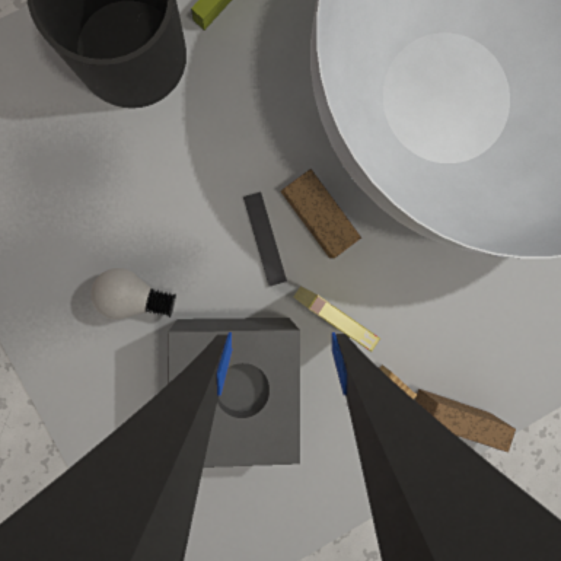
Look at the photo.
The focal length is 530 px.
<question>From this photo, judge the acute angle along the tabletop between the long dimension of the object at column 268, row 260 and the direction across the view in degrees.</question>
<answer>74</answer>
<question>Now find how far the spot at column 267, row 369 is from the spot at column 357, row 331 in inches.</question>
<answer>2.3</answer>
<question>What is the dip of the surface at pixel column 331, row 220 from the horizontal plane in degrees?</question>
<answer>0</answer>
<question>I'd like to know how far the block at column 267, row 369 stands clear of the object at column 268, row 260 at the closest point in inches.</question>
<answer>0.9</answer>
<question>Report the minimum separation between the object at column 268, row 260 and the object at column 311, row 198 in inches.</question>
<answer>0.5</answer>
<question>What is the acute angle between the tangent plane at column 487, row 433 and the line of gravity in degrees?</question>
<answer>90</answer>
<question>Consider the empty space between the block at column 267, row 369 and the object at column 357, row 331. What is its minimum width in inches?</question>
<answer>0.5</answer>
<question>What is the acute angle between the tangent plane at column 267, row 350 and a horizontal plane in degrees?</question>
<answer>0</answer>
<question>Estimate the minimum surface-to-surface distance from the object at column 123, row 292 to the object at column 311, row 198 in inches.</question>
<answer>3.9</answer>
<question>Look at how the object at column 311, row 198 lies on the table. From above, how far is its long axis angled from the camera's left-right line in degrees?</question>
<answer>53</answer>
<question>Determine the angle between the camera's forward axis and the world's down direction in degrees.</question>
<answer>7</answer>
